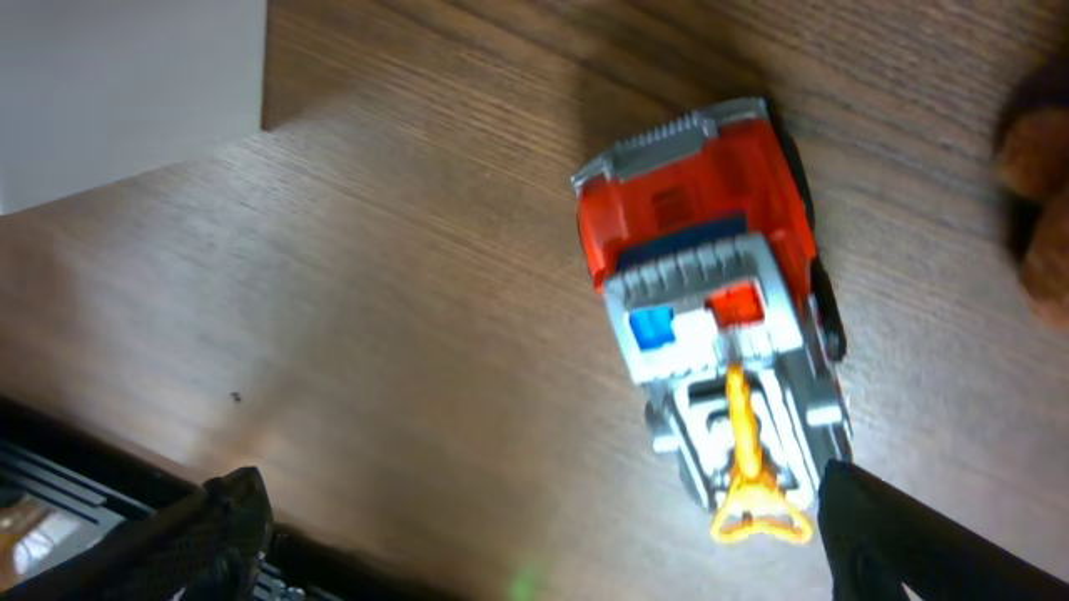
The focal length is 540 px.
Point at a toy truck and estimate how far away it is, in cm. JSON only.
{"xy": [695, 202], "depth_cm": 13.2}
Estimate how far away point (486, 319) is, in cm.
22.3
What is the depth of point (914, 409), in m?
0.192
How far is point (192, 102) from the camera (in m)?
0.168
